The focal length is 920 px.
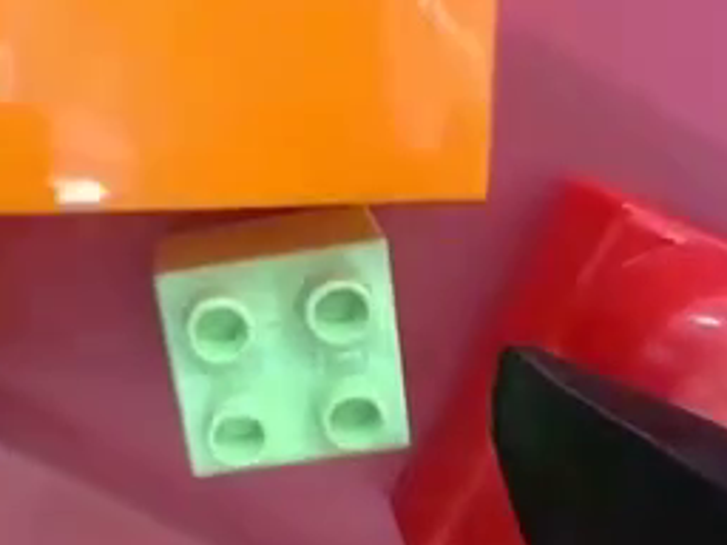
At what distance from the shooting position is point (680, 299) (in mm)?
130

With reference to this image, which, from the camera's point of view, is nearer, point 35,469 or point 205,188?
point 205,188

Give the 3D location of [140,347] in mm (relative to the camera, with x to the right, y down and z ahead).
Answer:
(-37, 12, 149)

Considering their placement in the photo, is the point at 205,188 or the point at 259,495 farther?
the point at 259,495

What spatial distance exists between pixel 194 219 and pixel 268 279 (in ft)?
0.075

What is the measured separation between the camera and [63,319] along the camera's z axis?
146 mm

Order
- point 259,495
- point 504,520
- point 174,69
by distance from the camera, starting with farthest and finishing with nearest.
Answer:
point 259,495
point 504,520
point 174,69

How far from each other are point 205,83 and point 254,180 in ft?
0.042

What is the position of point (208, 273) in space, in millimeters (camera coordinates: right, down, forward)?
(-21, 0, 124)

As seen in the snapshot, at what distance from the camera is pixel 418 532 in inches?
6.08

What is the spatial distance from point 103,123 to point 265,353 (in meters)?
0.041

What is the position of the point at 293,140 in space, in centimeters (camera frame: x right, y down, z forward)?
(-0.8, -1.5, 10.8)

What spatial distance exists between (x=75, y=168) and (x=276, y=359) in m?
0.040

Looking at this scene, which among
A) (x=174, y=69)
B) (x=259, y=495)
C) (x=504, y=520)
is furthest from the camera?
(x=259, y=495)

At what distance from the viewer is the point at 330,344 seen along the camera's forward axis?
0.422 feet

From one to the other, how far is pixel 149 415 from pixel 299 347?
39 mm

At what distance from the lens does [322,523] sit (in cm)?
16.5

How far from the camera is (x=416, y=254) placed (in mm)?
153

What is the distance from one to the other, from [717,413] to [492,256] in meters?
0.042

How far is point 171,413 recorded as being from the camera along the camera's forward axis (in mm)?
154

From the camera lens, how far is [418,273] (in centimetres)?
15.4

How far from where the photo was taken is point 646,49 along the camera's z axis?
0.489ft

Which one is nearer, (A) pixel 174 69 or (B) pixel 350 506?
(A) pixel 174 69
